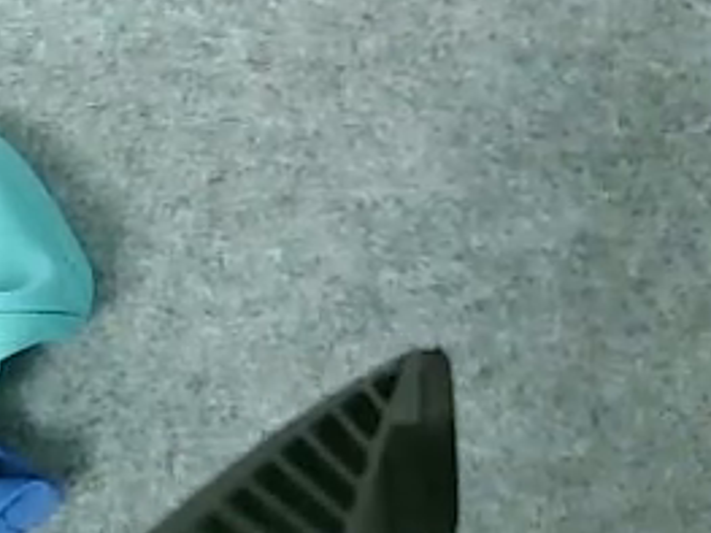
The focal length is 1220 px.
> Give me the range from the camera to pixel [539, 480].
About 29.5 cm.
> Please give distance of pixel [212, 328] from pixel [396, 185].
About 5.8 cm.
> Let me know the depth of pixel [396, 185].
About 31.6 cm.
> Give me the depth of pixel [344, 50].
About 32.7 cm.
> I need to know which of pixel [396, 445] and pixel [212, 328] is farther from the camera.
Pixel [212, 328].
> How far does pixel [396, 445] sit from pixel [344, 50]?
About 22.0 cm.
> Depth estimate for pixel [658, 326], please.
About 30.3 cm.
